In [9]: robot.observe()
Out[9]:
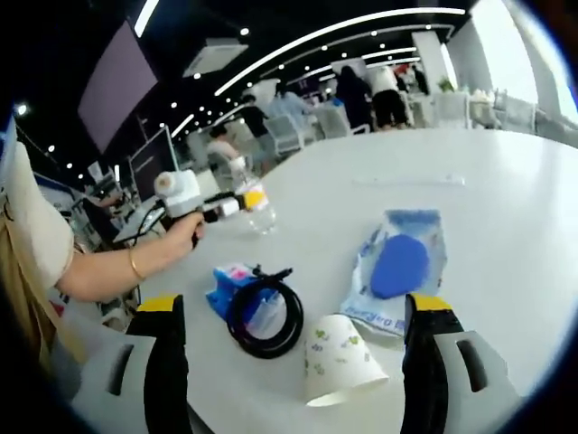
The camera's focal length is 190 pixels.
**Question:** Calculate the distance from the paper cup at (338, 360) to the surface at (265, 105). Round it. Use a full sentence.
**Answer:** In the real scene, the paper cup at (338, 360) and the surface at (265, 105) are separated by 339 cm, point to point.

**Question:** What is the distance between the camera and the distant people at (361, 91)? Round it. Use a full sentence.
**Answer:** In this image, the depth of the distant people at (361, 91) is roughly 205 cm.

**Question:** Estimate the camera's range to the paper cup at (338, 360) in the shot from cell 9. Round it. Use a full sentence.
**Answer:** Looking through the camera, the paper cup at (338, 360) in the shot from cell 9 is about 11 cm away.

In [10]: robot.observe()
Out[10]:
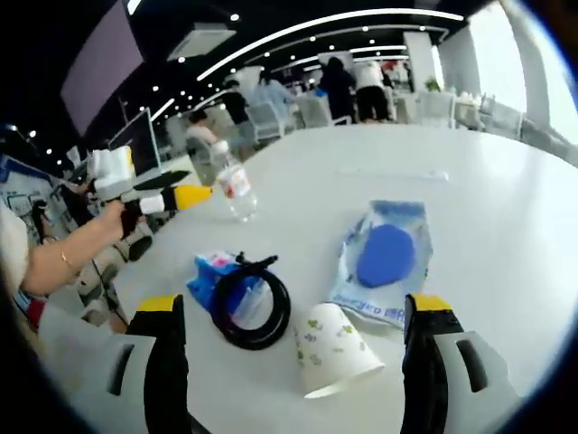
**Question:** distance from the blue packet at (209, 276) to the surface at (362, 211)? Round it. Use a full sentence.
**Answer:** The 3D distance between the blue packet at (209, 276) and the surface at (362, 211) comes to 29 cm.

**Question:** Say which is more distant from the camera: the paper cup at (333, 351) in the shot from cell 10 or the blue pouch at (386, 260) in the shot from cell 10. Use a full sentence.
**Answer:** Depth comparison of the paper cup at (333, 351) in the shot from cell 10 and the blue pouch at (386, 260) in the shot from cell 10: the farther is the blue pouch.

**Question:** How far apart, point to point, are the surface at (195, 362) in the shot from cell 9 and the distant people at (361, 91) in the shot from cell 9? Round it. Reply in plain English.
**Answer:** Straight-line distance, the surface at (195, 362) in the shot from cell 9 to the distant people at (361, 91) in the shot from cell 9: 283 cm.

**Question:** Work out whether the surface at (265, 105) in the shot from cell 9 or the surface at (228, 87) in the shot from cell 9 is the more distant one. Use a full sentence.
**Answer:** Of the surface at (265, 105) in the shot from cell 9 and the surface at (228, 87) in the shot from cell 9, the one sitting further away is the surface at (228, 87) in the shot from cell 9.

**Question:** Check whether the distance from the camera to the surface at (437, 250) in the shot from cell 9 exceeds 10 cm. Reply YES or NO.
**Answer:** YES

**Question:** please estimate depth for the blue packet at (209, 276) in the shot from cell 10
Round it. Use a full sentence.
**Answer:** From the lens, the blue packet at (209, 276) in the shot from cell 10 is about 27 cm away.

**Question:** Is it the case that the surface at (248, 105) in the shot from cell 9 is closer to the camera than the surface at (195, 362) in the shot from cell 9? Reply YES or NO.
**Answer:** NO

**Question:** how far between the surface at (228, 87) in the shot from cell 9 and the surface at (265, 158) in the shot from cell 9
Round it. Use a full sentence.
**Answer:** The surface at (228, 87) in the shot from cell 9 and the surface at (265, 158) in the shot from cell 9 are 283 cm apart.

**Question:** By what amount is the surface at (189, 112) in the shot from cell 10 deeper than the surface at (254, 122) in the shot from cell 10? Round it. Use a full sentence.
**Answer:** The surface at (189, 112) in the shot from cell 10 is more remote from the camera than the surface at (254, 122) in the shot from cell 10 by 143 cm.

